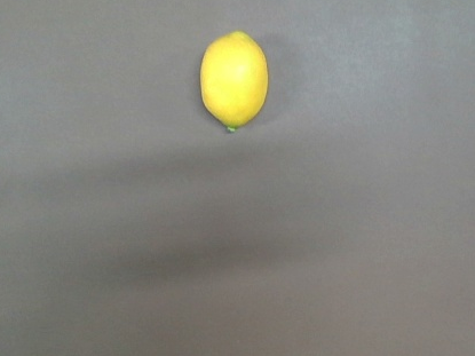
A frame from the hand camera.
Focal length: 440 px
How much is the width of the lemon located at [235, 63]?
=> Approximately 6.2 centimetres
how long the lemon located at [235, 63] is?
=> Approximately 8.9 centimetres
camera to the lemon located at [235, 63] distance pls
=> Approximately 39.4 centimetres
